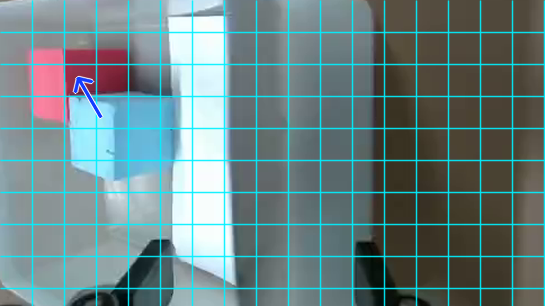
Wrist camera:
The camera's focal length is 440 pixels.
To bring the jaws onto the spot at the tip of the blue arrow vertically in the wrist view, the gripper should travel 2 inches up.
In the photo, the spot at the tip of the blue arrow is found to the left of the gripper.
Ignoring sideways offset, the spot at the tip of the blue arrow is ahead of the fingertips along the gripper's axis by 8 inches.
